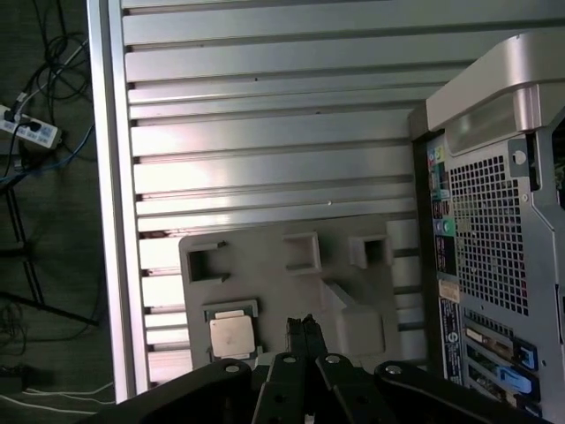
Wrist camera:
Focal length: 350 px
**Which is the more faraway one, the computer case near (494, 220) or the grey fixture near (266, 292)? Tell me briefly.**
The grey fixture is deeper.

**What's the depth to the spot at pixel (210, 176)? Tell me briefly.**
Close to 15in.

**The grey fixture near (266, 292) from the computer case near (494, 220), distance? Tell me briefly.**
Around 9in.

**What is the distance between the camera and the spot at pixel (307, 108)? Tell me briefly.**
It's roughly 15in from the lens.

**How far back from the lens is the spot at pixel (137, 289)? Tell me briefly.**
Depth: 15in.

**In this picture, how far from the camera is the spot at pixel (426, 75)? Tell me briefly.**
Maybe 15in.

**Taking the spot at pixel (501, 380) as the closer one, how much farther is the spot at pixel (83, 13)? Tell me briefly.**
Depth difference is 37in.

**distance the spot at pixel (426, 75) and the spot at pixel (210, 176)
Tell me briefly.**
Somewhere around 10in.

